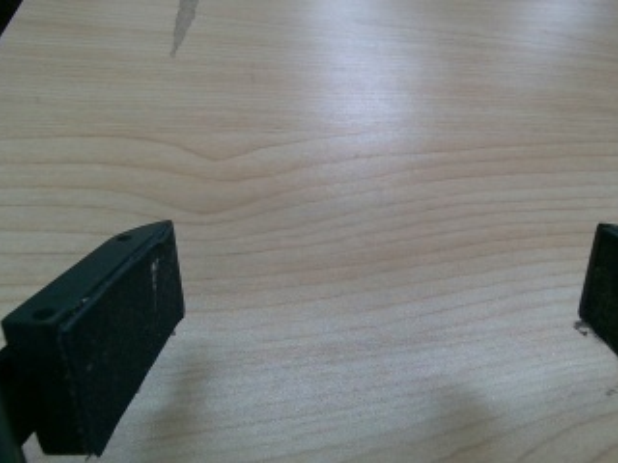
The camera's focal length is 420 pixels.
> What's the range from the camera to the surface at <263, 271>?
12.7cm
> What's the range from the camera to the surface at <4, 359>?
6.0cm
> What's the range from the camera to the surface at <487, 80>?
20.1cm
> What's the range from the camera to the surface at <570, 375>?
11.4cm
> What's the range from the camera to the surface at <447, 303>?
12.5cm
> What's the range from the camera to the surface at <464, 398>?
10.8cm
